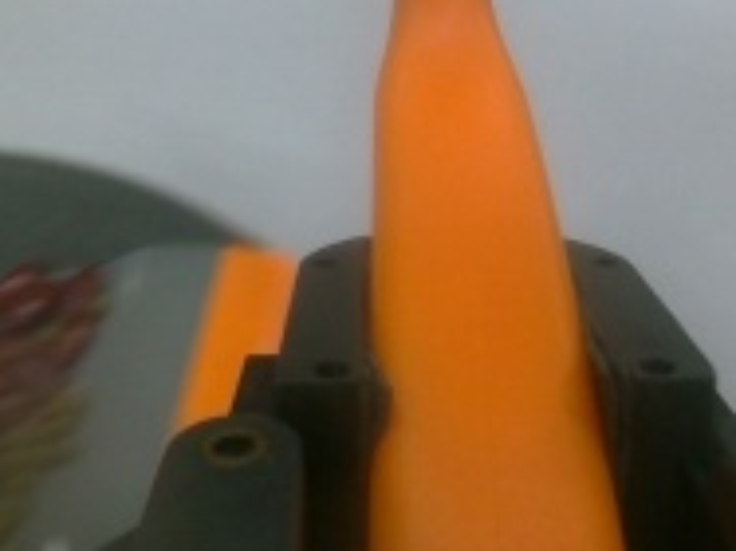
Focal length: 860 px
Operator: Please estimate how far pixel column 76, row 509 lies from pixel column 549, row 395.
(1) 442 mm
(2) 95 mm
(3) 204 mm
Robot: (2) 95 mm
Operator: Which is nearest the camera out of pixel column 68, row 434 and pixel column 549, row 395?
(1) pixel column 68, row 434
(2) pixel column 549, row 395
Robot: (2) pixel column 549, row 395
Operator: Is pixel column 76, row 509 in excess of 300 mm from the lens?
(1) No
(2) Yes
Robot: (1) No
